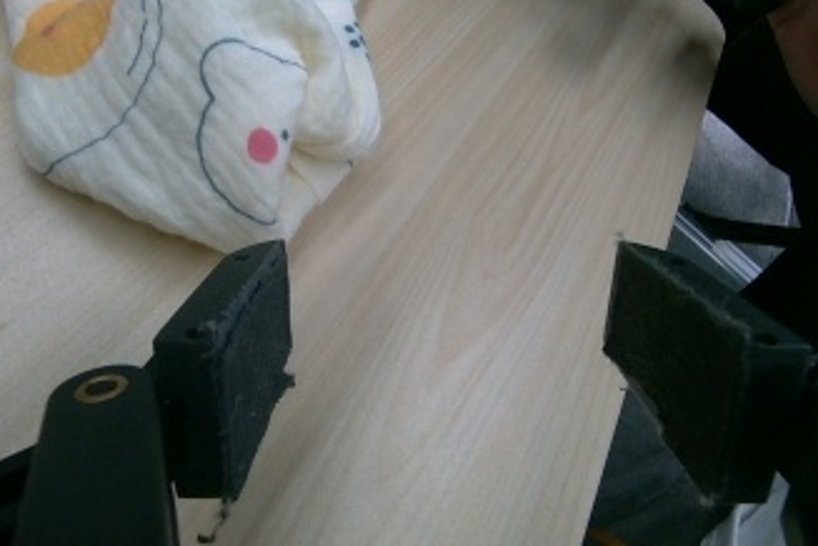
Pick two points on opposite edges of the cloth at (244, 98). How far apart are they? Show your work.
True size ≈ 10.1 cm
Endpoints: (13, 98), (378, 98)
Size in the image = 378 - 13 = 365 px
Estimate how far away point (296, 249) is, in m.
0.173
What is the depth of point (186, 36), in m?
0.135
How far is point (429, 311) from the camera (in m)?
0.184
